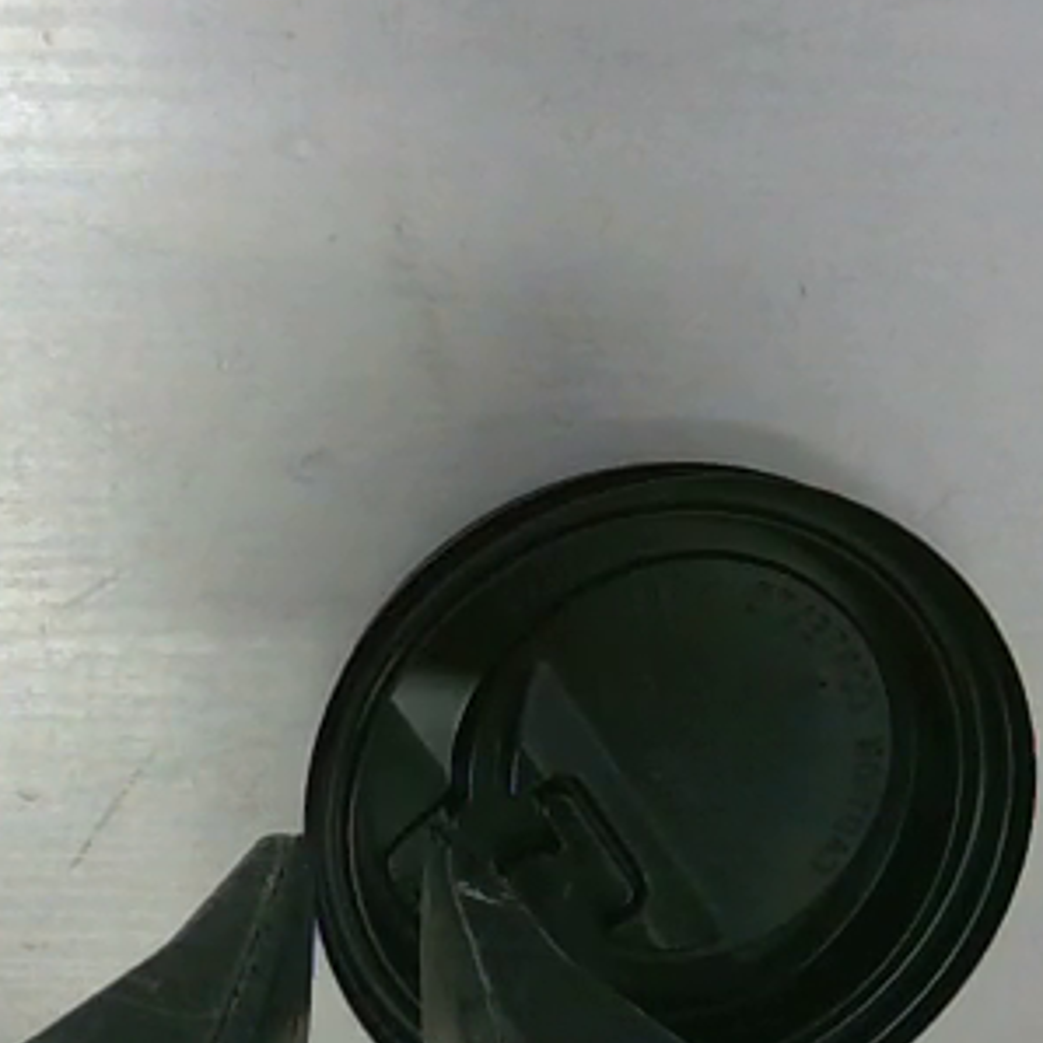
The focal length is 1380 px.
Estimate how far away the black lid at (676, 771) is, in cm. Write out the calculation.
Actual span ≈ 8.2 cm
Edges: (312, 775), (1030, 769)
Span in the image = sqrt((1030 - 312)^2 + (775 - 769)^2) = 718 px
Distance from the camera = focal length * actual span / span in the image = 1380 * 8.2 / 718 = 15.8 cm
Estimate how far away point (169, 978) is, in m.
0.101
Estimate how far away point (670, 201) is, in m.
0.166
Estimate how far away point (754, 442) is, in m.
0.180
